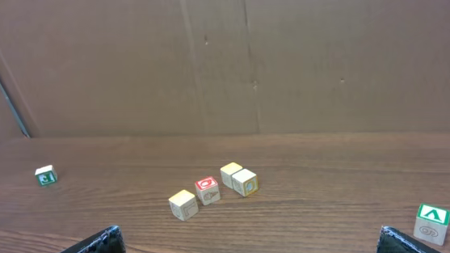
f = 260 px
Which way should a wrist camera swing, left or right, to re-center its view from the neighbour block at (182, 201) to the white green-marked cube at (433, 217)? Return JSON. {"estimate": "right"}
If the white green-marked cube at (433, 217) were turned to face toward the neighbour block at (182, 201), which way would it face in the image, left or right? Return JSON. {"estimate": "left"}
